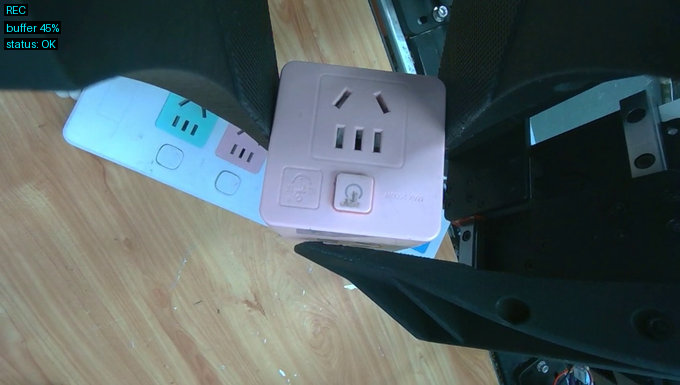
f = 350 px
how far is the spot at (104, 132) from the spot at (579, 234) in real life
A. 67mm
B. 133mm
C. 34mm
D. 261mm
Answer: D
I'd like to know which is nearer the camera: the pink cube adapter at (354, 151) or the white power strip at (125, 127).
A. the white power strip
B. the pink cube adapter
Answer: B
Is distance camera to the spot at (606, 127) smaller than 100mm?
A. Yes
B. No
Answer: B
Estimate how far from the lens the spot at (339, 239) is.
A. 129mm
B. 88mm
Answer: A
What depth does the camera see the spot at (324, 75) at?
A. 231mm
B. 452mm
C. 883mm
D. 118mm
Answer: D
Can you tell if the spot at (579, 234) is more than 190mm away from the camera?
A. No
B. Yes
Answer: A
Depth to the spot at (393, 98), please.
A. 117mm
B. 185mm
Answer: A
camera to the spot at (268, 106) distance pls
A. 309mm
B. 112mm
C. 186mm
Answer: B
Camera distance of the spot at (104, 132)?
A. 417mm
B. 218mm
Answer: B
